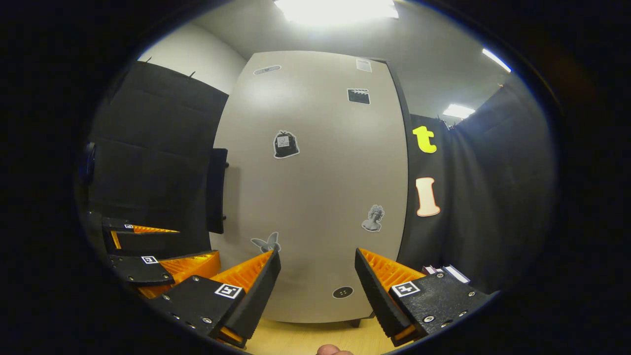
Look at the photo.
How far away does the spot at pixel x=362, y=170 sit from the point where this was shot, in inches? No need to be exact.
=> 10 inches
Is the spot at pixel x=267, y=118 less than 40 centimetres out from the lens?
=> Yes
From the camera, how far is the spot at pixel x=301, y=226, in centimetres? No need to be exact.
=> 23 centimetres
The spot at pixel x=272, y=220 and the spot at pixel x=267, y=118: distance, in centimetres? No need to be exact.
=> 19 centimetres
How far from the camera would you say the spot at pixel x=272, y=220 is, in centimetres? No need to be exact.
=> 22 centimetres
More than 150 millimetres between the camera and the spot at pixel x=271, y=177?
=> Yes
